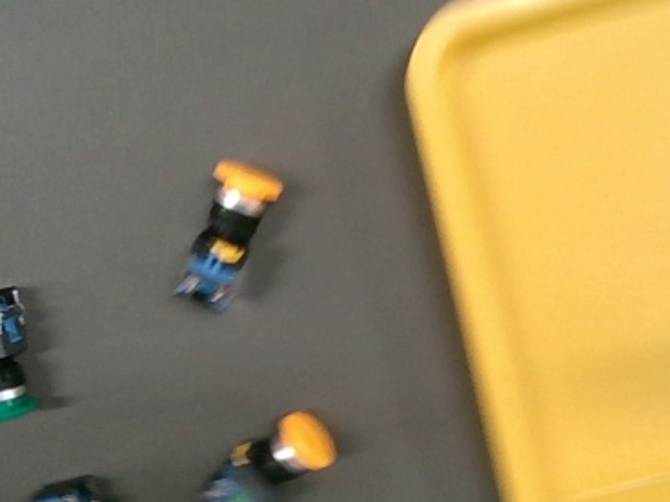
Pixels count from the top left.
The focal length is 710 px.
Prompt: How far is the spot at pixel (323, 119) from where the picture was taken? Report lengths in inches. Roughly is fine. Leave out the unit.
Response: 16

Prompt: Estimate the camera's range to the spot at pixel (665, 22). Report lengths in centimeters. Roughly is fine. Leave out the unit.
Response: 40

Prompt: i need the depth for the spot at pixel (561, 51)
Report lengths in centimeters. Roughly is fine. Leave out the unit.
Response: 40

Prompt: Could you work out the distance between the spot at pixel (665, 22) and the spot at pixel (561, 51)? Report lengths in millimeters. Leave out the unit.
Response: 58

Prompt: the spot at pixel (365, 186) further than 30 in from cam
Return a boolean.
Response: False

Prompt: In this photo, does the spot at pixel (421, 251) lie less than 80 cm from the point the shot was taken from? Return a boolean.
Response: True

